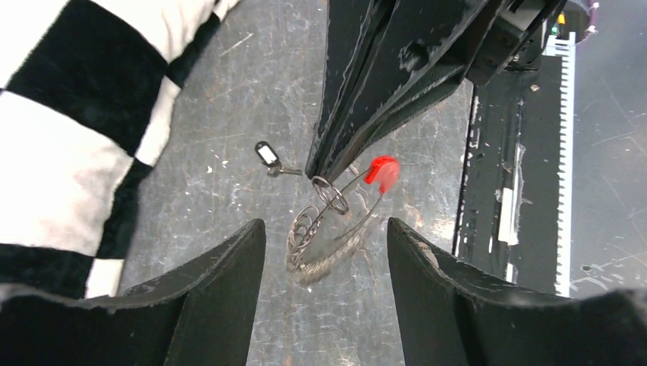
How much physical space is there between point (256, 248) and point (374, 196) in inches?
12.67

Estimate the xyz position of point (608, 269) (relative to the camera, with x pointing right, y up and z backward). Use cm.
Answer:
(31.9, -9.8, -37.3)

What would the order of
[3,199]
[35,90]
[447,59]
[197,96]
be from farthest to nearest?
[197,96]
[35,90]
[3,199]
[447,59]

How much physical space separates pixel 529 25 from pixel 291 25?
1.716ft

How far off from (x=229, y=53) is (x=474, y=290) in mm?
578

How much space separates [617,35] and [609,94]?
0.343 feet

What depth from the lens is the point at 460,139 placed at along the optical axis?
45.2 cm

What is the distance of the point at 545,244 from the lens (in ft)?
1.280

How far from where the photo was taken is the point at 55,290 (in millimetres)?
357

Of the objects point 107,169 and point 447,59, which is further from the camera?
point 107,169

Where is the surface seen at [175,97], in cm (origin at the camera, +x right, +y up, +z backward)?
(-24.8, 13.9, -53.0)

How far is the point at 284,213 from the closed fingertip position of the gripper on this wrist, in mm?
304

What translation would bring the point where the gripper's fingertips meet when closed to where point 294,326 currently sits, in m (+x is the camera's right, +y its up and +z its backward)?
(-0.039, -0.154, -0.248)

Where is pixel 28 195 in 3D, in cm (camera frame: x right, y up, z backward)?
(-31.4, -1.2, -34.2)

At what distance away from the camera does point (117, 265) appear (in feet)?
1.415

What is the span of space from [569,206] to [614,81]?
0.201 m

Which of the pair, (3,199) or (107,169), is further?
(107,169)

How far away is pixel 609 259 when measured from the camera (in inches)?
14.82

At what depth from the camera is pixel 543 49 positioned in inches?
18.89

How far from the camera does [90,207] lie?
0.395 metres

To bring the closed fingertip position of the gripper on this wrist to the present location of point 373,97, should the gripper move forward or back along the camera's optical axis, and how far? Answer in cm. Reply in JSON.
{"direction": "back", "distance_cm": 3.8}

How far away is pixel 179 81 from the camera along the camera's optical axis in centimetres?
53.0

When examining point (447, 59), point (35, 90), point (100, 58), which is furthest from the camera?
point (100, 58)

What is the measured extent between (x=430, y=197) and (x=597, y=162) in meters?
0.215

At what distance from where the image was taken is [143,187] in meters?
0.487

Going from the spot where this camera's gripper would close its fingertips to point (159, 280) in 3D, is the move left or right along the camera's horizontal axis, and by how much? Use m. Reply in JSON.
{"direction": "left", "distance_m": 0.041}

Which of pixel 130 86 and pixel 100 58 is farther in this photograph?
pixel 130 86
